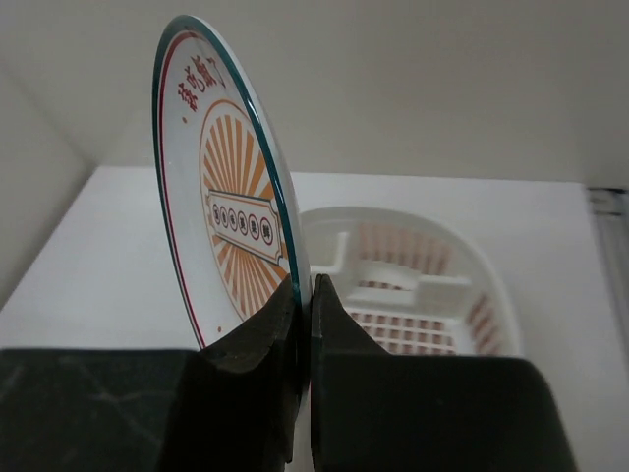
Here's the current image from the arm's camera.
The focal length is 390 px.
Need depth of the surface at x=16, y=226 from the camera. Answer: 802 millimeters
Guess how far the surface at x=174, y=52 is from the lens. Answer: 185 millimeters
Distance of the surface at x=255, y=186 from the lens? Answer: 170 millimeters
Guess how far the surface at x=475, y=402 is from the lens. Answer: 31 millimeters
